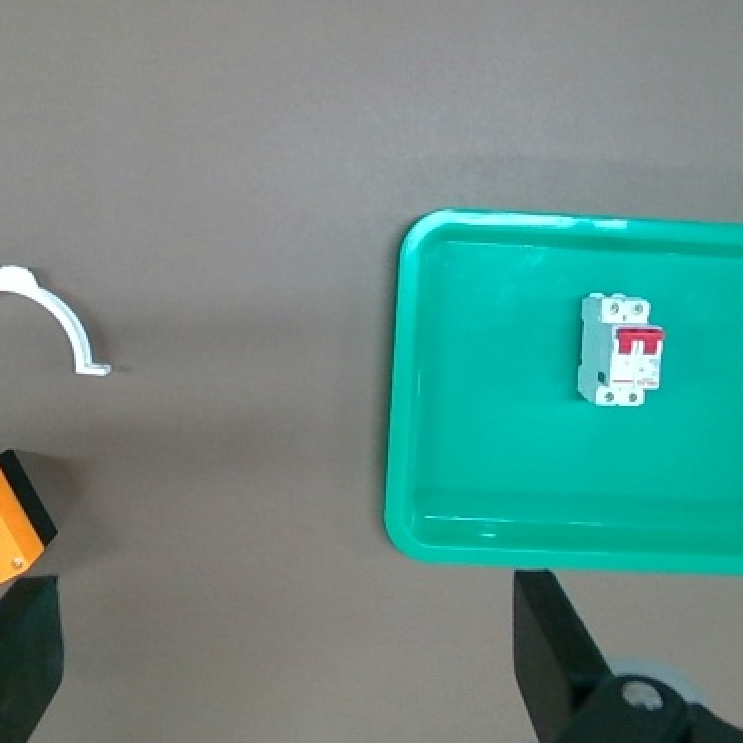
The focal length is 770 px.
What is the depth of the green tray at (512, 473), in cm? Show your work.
True span ≈ 26.2 cm
Opposite edges: (607, 567), (626, 219)
Span in pixels = √((626 - 607)² + (567 - 219)²) = 349 px
Distance from the camera = focal length · true span / span in pixels = 770 · 26.2 / 349 = 57.8 cm
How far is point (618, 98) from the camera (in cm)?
57.4
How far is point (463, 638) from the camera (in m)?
0.610
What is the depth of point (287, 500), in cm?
59.8
